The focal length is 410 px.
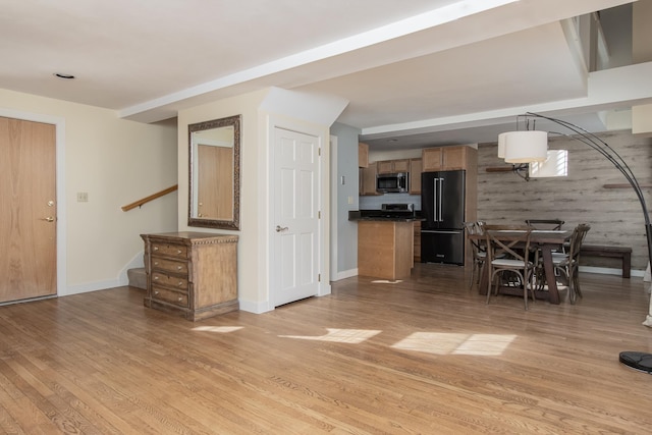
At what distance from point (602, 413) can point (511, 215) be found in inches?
232

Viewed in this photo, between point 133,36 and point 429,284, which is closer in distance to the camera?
point 133,36

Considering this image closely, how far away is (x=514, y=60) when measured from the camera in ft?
11.6

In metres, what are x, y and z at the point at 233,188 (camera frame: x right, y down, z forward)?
(-0.98, -0.30, 4.41)

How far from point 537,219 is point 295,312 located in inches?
205

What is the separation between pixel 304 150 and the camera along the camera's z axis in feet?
15.4

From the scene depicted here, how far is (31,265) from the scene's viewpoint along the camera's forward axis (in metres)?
4.68

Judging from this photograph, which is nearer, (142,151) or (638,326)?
(638,326)

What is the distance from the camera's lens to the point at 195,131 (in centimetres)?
475

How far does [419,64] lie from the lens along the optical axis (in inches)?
142

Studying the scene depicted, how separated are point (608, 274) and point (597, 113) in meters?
2.62

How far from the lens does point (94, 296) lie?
4.87 metres

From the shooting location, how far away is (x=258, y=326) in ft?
12.1

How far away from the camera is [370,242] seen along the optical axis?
248 inches

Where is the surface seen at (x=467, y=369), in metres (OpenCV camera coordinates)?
(0.94, 1.01, 2.75)

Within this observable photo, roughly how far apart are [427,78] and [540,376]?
9.04 feet

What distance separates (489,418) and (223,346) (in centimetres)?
193

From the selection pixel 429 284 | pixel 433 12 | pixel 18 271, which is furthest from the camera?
pixel 429 284

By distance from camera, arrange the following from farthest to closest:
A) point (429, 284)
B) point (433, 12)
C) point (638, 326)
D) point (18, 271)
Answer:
point (429, 284) > point (18, 271) > point (638, 326) > point (433, 12)

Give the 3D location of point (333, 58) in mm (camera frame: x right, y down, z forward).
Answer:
(59, -1223, 3186)

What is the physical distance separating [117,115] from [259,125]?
2453mm

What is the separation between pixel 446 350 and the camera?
309 centimetres

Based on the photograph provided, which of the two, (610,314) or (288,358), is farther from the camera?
(610,314)
